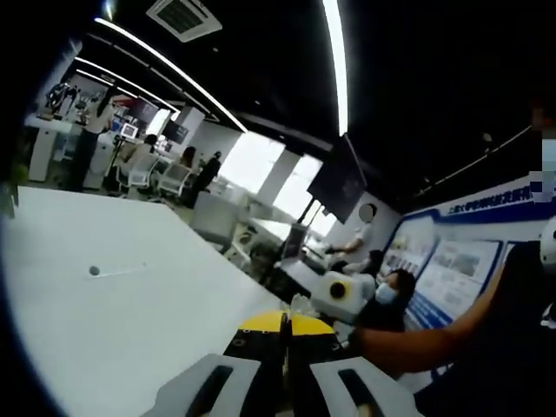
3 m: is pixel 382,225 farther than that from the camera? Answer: yes
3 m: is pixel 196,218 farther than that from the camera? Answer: no
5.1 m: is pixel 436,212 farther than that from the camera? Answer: no
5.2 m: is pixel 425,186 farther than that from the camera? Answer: no
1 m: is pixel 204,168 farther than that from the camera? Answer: yes
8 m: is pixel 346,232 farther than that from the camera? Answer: no
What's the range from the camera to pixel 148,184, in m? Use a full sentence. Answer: Pixel 148,184 has a depth from the camera of 2.17 m.
